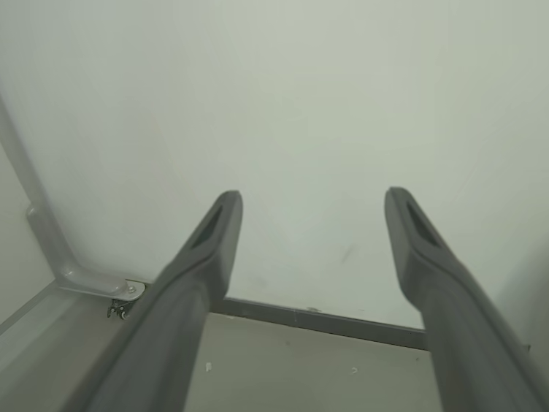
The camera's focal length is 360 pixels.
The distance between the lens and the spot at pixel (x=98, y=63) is 529 mm.
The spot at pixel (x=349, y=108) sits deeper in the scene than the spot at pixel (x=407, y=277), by 350 mm.
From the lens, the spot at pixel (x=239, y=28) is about 431 mm away.
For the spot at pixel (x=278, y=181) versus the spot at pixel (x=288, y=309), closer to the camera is the spot at pixel (x=278, y=181).
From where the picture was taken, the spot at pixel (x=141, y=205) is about 665 mm away.
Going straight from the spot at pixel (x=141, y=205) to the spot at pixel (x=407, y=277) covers 637 mm.
